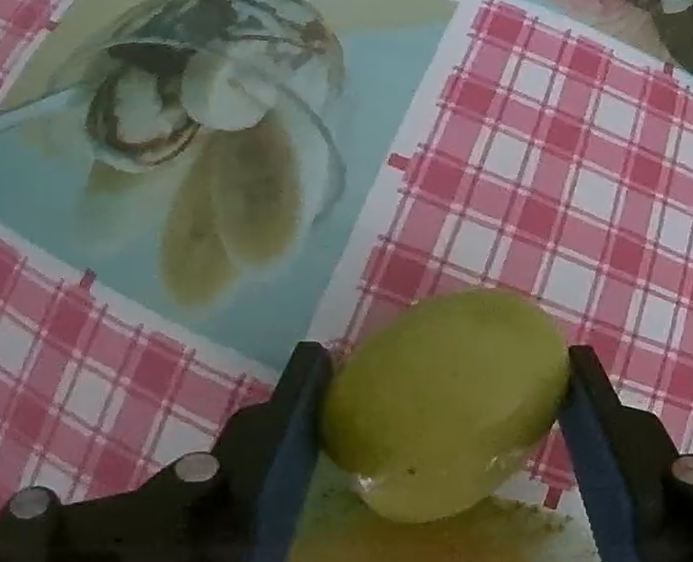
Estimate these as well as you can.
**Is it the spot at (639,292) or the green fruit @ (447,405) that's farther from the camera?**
spot at (639,292)

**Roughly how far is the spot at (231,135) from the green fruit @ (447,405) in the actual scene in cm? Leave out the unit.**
8.9

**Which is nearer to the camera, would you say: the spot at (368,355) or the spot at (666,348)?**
spot at (368,355)

